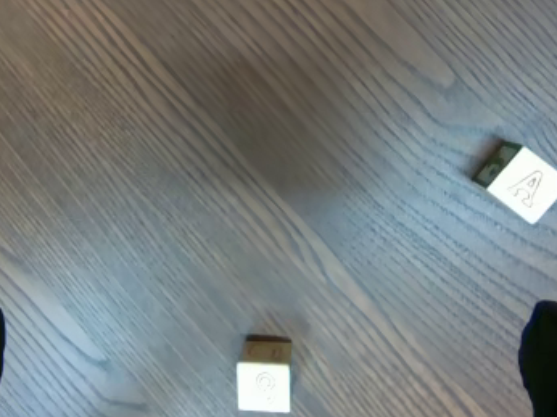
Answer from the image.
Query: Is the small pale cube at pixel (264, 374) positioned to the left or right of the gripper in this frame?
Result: right
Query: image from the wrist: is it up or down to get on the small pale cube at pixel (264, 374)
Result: down
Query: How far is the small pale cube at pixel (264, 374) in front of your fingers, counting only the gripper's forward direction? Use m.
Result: 0.143
